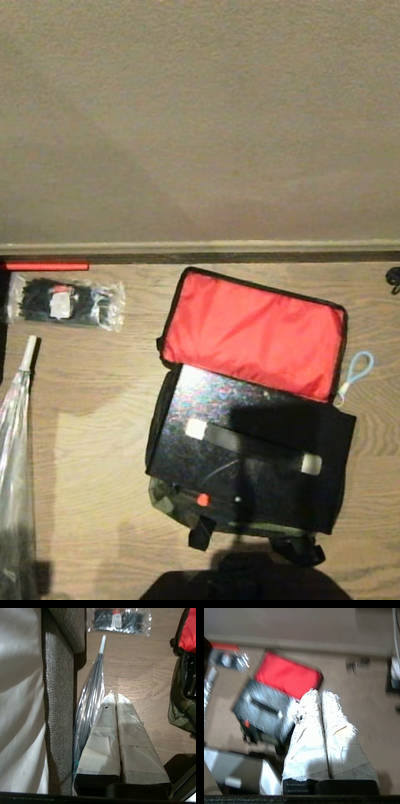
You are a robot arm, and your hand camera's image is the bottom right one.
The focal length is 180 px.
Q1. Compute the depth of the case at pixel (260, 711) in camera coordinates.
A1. 28.0 inches.

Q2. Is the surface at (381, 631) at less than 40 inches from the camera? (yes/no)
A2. Yes.

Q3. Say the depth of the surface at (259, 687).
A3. 28.8 inches.

